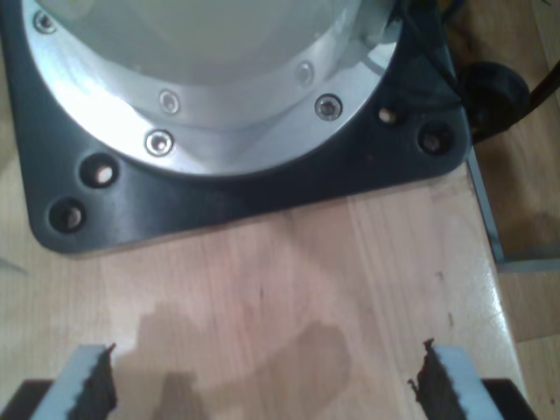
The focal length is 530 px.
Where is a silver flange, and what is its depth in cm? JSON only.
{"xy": [219, 132], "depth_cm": 16.4}
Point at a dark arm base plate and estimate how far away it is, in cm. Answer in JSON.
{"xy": [262, 188], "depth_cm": 17.3}
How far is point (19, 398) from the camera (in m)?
0.103
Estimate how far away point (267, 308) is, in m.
0.174
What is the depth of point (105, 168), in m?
0.178
